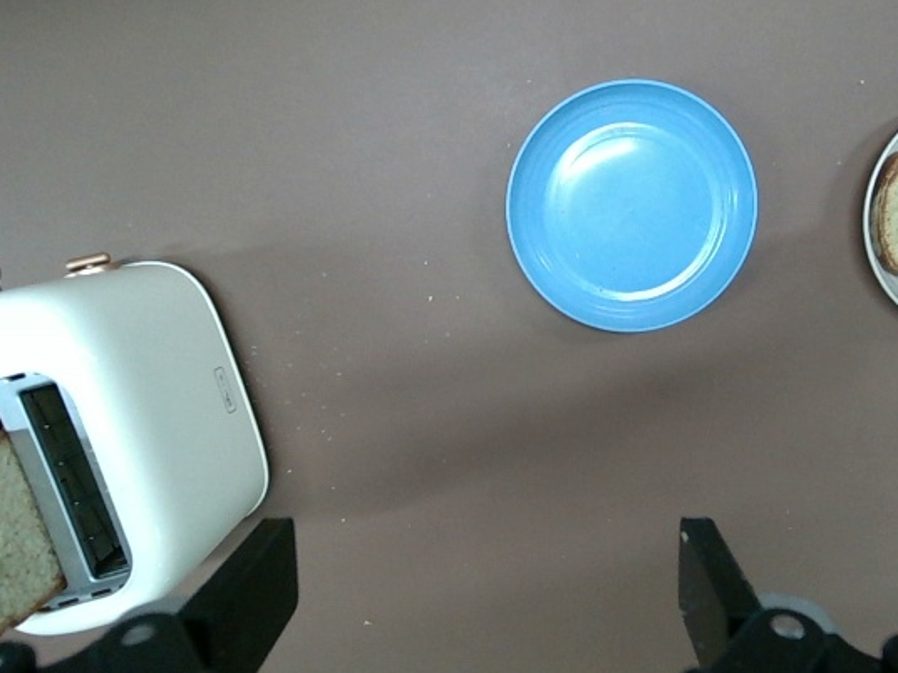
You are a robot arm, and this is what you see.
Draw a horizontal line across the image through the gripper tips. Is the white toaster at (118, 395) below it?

no

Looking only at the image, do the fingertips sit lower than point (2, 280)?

yes

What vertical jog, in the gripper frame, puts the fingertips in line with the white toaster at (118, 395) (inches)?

down: 1.1 in

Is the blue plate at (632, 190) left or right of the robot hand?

right

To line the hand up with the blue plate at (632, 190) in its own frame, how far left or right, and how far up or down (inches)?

right: 3.6 in, up: 4.2 in

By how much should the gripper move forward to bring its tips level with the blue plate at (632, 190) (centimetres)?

37.2 cm

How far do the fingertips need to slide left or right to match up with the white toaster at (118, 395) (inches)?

left: 9.7 in

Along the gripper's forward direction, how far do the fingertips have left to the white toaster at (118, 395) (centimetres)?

23.2 cm

